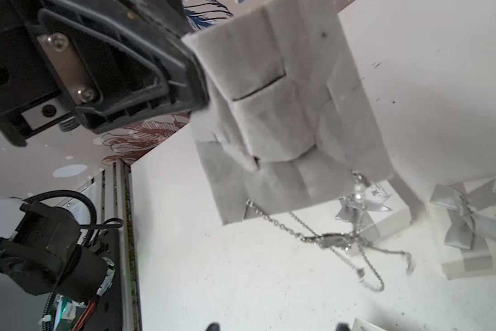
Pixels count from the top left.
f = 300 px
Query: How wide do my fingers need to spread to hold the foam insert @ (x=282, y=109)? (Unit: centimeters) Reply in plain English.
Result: The estimated width of the foam insert @ (x=282, y=109) is 5.9 cm.
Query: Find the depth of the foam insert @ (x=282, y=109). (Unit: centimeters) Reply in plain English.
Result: The foam insert @ (x=282, y=109) is at a depth of 9.4 cm.
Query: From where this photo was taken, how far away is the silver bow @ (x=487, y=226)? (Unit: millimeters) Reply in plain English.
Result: From the lens, the silver bow @ (x=487, y=226) is about 254 mm away.
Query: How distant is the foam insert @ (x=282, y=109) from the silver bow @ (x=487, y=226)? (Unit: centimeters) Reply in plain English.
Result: As the crow flies, the silver bow @ (x=487, y=226) to the foam insert @ (x=282, y=109) is 24.5 cm.
